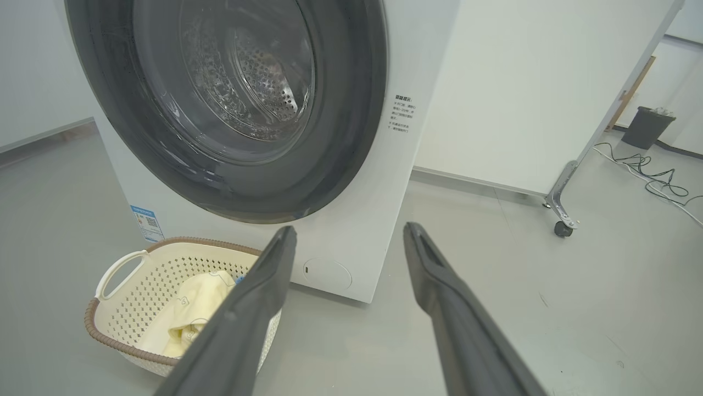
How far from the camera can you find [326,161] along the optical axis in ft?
1.237

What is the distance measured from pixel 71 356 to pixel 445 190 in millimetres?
1129

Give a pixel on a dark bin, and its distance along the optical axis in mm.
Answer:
[650,126], 2052 mm

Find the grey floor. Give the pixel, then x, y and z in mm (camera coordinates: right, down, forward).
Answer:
(494, 285), at (380, 232, 722)

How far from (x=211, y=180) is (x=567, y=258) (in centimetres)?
102.5

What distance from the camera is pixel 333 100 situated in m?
0.342

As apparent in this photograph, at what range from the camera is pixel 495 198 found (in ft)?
3.623

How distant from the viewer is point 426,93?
0.341 meters

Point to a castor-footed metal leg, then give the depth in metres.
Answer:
(556, 205), 1.003 metres

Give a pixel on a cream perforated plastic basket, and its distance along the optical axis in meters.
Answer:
(149, 275), 0.503 meters

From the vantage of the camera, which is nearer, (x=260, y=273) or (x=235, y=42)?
(x=260, y=273)

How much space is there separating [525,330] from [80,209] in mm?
1212

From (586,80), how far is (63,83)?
71.15 inches

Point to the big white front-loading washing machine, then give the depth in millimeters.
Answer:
(376, 219), 462 millimeters

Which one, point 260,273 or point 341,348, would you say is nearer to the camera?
point 260,273

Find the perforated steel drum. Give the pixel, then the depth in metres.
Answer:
[268,77], 0.424 metres

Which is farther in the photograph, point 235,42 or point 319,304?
point 319,304

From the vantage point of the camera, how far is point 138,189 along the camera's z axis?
0.557 meters

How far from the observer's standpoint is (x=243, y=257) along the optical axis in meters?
0.538

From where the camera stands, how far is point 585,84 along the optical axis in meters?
0.832

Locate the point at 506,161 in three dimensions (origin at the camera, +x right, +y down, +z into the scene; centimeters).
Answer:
(57.3, -13.2, 100.5)

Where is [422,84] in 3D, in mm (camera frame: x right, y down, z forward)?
(89, -140, 337)

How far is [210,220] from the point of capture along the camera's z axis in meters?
0.556
